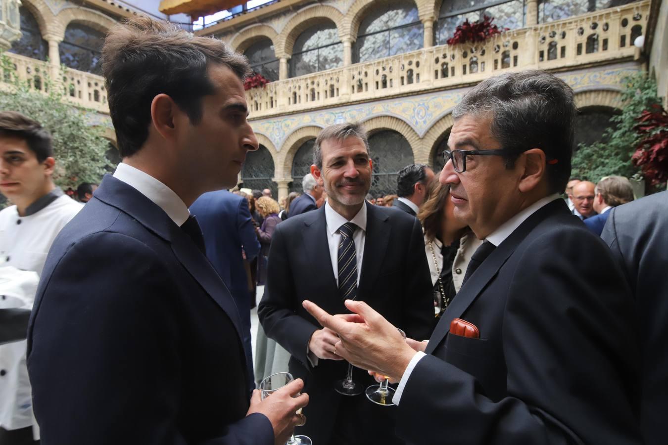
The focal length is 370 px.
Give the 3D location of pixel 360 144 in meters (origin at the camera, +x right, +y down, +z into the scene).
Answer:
(0.16, -0.46, 2.17)

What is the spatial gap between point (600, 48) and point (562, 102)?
8.44 metres

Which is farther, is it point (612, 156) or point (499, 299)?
point (612, 156)

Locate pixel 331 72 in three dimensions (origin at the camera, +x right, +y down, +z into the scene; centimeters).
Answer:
(-8, -438, 1088)

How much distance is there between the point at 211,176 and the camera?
1.01m

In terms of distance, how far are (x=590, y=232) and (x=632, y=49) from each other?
8.61 metres

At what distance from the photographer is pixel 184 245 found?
36.3 inches

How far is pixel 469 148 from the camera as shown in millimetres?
1180

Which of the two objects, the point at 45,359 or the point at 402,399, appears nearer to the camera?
the point at 45,359

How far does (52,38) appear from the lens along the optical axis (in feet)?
37.2

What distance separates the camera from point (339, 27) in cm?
1113

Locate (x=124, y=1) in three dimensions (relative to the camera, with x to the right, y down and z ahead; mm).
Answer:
(-7342, -7741, 13070)

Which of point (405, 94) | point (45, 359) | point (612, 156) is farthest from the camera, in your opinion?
point (405, 94)

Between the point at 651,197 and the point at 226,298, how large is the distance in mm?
1309

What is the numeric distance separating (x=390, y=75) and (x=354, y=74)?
1141 mm

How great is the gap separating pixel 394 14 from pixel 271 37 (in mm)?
4152

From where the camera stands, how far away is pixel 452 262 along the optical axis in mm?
2607

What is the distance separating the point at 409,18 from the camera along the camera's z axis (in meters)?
10.5

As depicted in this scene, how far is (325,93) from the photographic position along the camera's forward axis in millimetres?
11156

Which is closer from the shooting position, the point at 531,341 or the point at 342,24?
the point at 531,341

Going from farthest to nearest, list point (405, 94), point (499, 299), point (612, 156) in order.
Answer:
1. point (405, 94)
2. point (612, 156)
3. point (499, 299)

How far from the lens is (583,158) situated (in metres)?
6.86

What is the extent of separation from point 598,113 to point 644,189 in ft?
8.92
